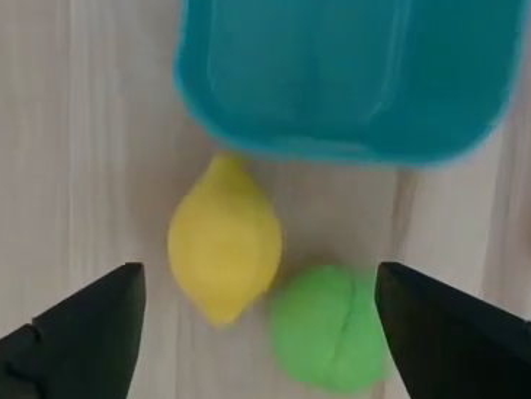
need distance the lime green produce at pixel 326,331 to the glossy yellow toy lemon at pixel 226,236
Answer in a sentence.
The glossy yellow toy lemon at pixel 226,236 lies at a distance from the lime green produce at pixel 326,331 of about 5.3 cm.
Is the glossy yellow toy lemon at pixel 226,236 more than 2 cm in width?
Yes.
From where this photo was taken, how far away is the lime green produce at pixel 326,331? Answer in a sentence.
The lime green produce at pixel 326,331 is at a depth of 17.6 cm.
